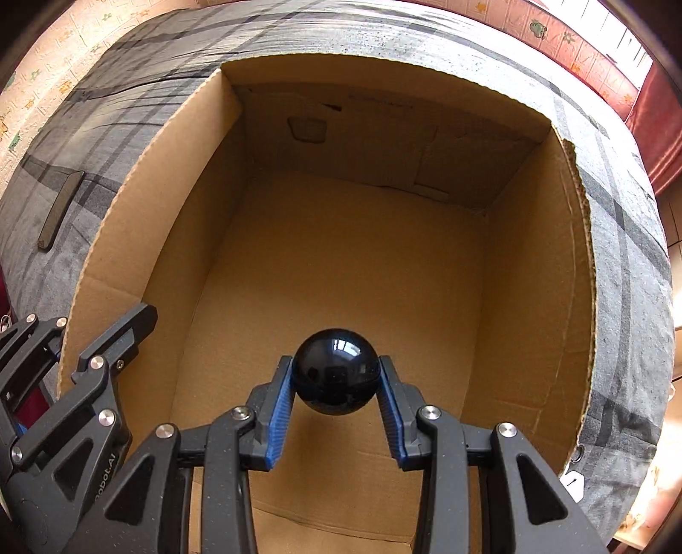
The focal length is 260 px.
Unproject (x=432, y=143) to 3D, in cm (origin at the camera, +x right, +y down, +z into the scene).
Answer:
(6.4, -10.1, 14.4)

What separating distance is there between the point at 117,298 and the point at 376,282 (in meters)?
0.161

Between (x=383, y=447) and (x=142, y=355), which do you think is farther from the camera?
(x=383, y=447)

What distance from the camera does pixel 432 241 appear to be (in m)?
0.188

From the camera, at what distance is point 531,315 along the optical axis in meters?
0.108

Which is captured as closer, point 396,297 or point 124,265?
point 124,265

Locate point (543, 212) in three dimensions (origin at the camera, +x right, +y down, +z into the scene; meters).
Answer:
(0.113, -0.046, 0.104)

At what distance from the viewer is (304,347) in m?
0.107

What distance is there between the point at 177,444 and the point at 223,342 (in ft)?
0.392

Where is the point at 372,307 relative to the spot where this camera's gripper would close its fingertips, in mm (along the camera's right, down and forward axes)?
(24, -28, 49)

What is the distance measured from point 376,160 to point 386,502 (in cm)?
25.3

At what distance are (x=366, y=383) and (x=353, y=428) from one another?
0.079 meters

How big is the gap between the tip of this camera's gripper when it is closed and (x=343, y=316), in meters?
0.053

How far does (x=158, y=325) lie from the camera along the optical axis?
138 millimetres

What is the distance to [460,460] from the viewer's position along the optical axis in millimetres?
55

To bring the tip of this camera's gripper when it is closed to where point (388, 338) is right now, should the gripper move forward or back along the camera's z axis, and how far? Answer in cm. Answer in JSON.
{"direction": "forward", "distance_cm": 4.4}

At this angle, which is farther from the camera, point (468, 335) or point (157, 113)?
point (157, 113)

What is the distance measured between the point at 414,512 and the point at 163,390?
8.11 inches

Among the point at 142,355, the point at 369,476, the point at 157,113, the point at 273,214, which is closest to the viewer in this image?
the point at 142,355

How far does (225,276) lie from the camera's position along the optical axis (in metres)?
0.187

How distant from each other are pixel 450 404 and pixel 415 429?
0.108 m

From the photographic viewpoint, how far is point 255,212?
0.199 metres

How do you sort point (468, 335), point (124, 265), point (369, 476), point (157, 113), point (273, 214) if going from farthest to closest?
point (157, 113)
point (273, 214)
point (468, 335)
point (369, 476)
point (124, 265)

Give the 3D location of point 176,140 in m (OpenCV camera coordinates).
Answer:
(-0.087, -0.085, 0.105)

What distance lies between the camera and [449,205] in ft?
0.641

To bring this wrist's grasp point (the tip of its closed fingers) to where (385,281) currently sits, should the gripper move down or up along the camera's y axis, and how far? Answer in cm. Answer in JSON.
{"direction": "up", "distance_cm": 4.6}

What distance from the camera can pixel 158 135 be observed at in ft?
0.306
